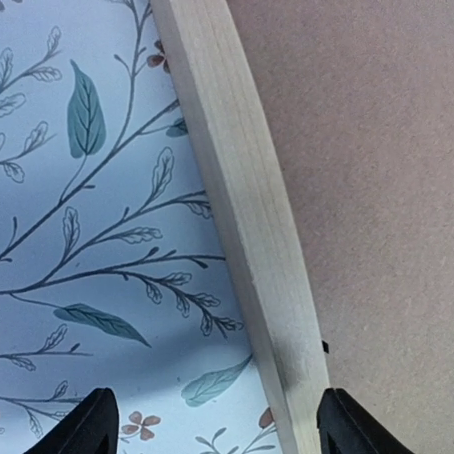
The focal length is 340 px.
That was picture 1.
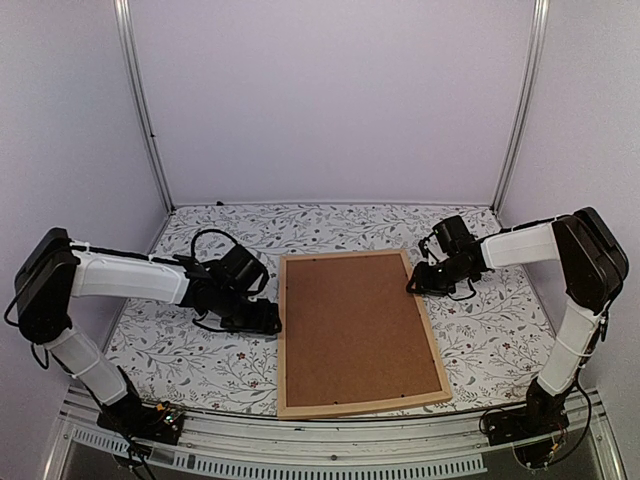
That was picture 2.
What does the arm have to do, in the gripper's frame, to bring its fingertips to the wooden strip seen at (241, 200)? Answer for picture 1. right: 0.7 centimetres, up: 5.2 centimetres, forward: 3.5 centimetres
